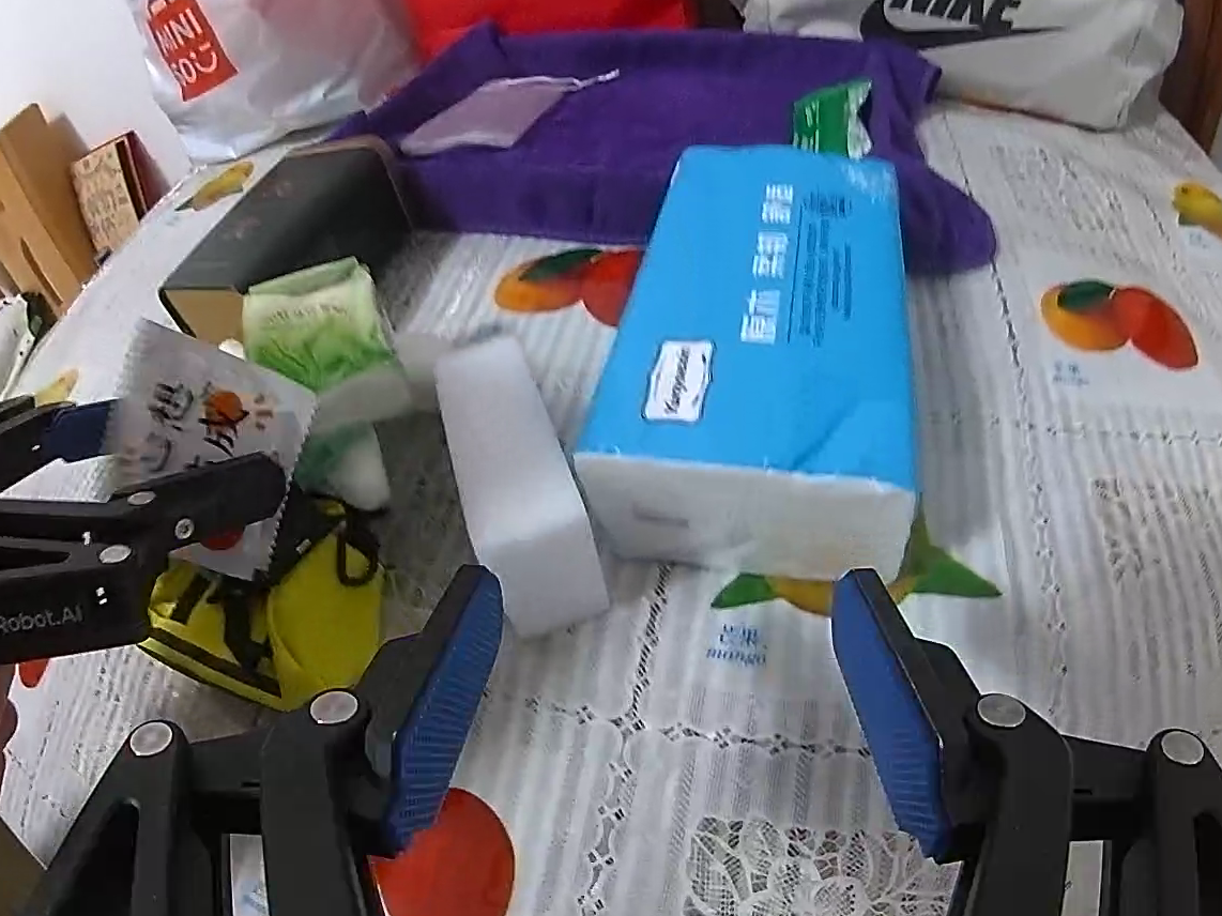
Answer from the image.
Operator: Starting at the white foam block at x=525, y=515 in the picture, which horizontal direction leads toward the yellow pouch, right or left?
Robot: Left.
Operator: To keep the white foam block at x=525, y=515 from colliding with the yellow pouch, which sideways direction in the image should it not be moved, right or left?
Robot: Left.
